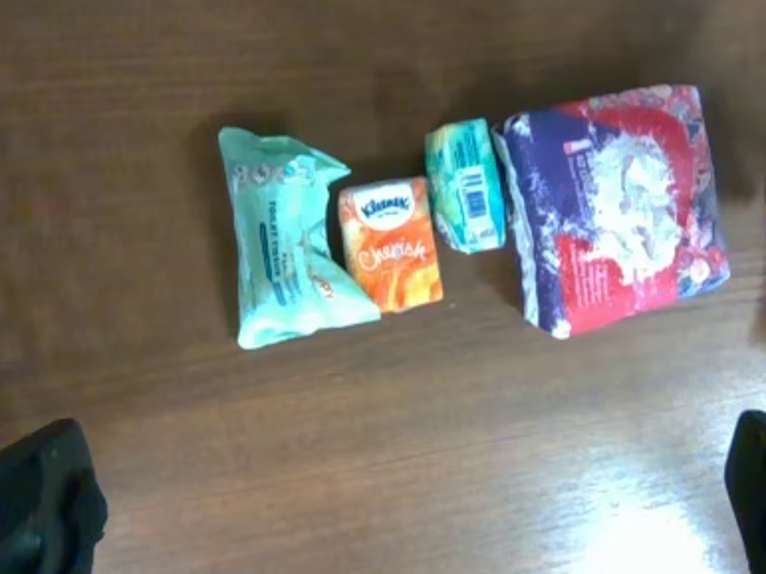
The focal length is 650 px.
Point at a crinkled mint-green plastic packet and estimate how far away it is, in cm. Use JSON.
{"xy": [304, 298], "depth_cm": 35.7}
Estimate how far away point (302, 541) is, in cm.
40.2
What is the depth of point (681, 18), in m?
0.446
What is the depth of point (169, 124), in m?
0.379
